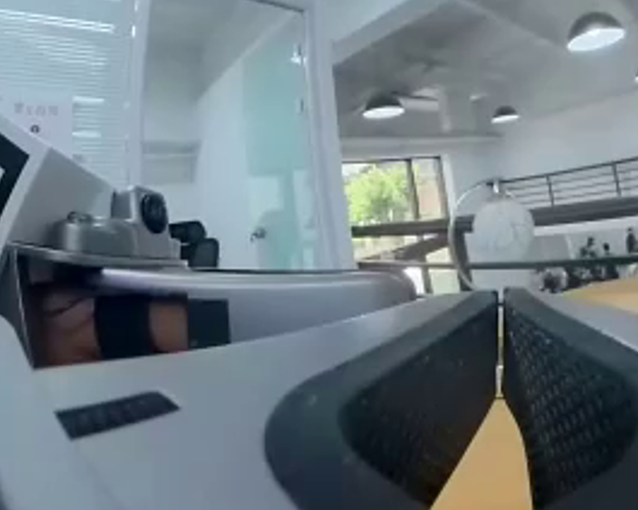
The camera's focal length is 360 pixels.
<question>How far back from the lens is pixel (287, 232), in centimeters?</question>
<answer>About 252.2 centimeters.</answer>
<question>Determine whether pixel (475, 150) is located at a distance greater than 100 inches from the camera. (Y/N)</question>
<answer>Y</answer>
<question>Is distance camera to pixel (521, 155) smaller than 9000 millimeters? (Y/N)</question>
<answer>Y</answer>
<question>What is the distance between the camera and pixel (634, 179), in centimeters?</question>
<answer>Pixel (634, 179) sits about 440.5 centimeters away.</answer>
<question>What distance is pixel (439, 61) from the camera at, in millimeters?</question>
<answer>Approximately 4806 millimeters.</answer>
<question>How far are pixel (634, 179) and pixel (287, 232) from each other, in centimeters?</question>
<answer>Somewhere around 555.7 centimeters.</answer>
